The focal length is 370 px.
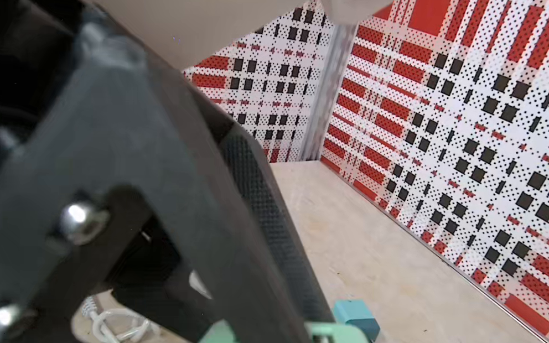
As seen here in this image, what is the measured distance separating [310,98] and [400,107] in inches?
8.37

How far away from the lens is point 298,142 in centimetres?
90.8

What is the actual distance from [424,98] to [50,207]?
0.72m

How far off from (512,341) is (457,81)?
1.276 ft

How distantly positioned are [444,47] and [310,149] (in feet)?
1.17

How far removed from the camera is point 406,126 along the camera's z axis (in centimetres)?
72.9

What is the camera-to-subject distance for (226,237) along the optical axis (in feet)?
0.20

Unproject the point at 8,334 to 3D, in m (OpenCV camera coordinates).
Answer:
(-0.046, 0.026, 0.062)

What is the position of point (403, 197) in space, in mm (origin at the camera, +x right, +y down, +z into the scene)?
(259, 50, 744)

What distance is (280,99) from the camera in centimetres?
81.6

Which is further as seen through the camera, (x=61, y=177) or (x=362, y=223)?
(x=362, y=223)

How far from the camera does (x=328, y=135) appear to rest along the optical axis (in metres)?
0.90

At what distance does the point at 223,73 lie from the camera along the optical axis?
0.71 metres

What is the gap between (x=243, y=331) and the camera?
63 millimetres

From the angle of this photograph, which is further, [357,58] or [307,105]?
[307,105]

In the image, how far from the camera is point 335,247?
58.0 centimetres

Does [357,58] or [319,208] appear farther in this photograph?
[357,58]

